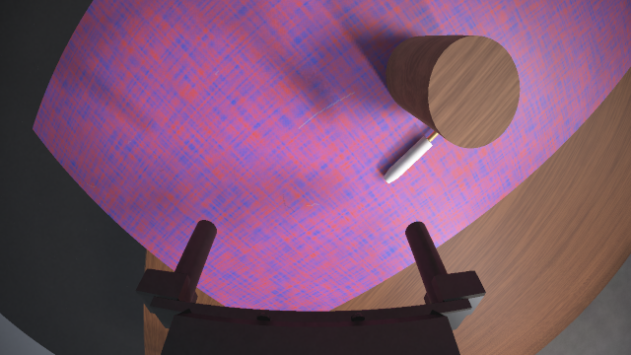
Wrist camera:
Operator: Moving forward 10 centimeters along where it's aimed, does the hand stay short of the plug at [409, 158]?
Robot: no
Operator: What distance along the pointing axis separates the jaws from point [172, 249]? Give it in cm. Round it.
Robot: Something like 4 centimeters.
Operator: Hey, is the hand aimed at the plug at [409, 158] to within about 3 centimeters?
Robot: no
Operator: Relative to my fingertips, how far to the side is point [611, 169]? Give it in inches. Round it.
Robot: Estimate: 15 inches to the right.
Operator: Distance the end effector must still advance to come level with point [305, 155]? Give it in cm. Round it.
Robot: Point [305, 155]: 5 centimeters.
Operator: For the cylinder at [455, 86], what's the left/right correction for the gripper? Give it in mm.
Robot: My estimate is 62 millimeters to the right.
